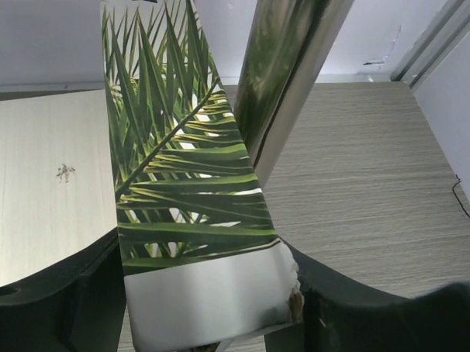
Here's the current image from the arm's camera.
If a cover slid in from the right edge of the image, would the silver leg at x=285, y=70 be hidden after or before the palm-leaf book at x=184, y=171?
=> Before.
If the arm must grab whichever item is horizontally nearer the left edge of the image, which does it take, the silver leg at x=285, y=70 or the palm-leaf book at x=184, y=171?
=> The palm-leaf book.
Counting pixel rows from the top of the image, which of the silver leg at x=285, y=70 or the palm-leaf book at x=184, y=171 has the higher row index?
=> The palm-leaf book.
